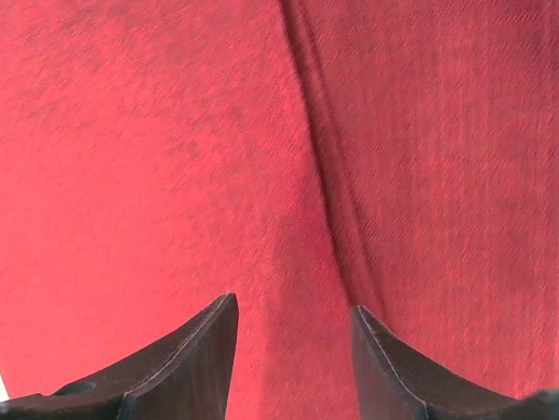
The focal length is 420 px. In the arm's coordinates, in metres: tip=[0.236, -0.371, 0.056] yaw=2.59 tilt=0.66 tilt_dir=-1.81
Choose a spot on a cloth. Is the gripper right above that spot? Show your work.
Cloth: at (310, 157)
Where the gripper would land: (312, 286)
Offset right in the image ≈ 0.000 m
Offset up in the image ≈ 0.054 m
Image right, in the arm's axes = (cos(yaw), sin(yaw)) = (cos(2.59), sin(2.59)) = (-0.852, 0.524)
Image up, in the arm's axes = (-sin(yaw), cos(yaw)) = (-0.524, -0.852)
Move = offset right · image right + offset up · image up = 0.000 · (-0.852, 0.524) + 0.054 · (-0.524, -0.852) = (-0.028, -0.046) m
New position = tip + move = (0.236, -0.371) + (-0.028, -0.046) = (0.208, -0.417) m
Length of the move = √((-0.028)² + (-0.046)²) = 0.054 m
Lined up (within 0.02 m)? 0.054 ≥ 0.02, so no
